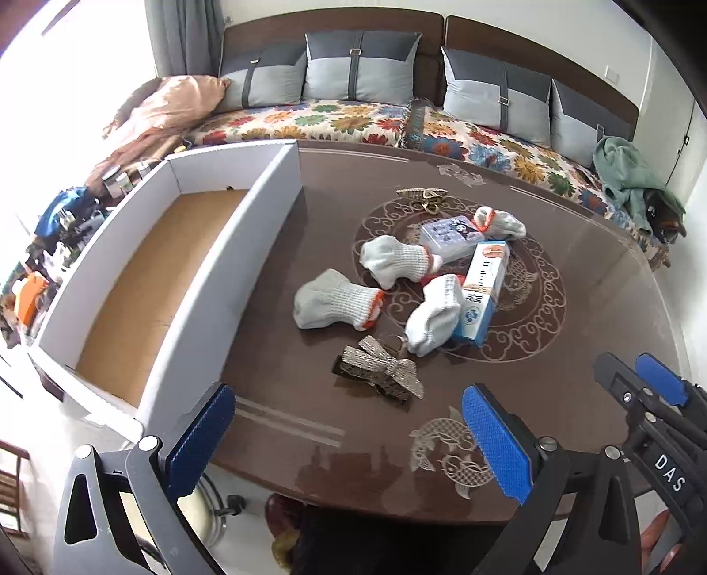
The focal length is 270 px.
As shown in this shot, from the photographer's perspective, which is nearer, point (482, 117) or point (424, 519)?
point (424, 519)

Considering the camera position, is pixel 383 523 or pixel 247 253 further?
pixel 247 253

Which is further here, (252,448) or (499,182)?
(499,182)

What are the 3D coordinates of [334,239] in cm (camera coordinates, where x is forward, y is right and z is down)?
(41.2, -1.7, -10.5)

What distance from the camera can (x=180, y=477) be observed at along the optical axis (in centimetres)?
6.2

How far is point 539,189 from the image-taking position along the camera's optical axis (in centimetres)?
53.1

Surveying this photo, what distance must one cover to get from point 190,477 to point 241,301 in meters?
0.29

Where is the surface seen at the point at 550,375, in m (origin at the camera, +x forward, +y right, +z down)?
(0.282, 0.275, 0.091)

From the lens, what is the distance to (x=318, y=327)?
1.085 feet

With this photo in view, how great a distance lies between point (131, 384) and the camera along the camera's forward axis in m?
0.28

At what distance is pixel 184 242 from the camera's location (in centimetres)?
42.1

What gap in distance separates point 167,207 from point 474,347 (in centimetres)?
64.6

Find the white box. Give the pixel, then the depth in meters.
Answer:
(248,247), 0.328 meters

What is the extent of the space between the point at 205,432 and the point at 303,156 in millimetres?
642

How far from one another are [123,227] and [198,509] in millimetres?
597

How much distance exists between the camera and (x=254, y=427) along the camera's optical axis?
265 millimetres

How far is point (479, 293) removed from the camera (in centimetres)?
29.7

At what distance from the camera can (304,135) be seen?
0.86 meters
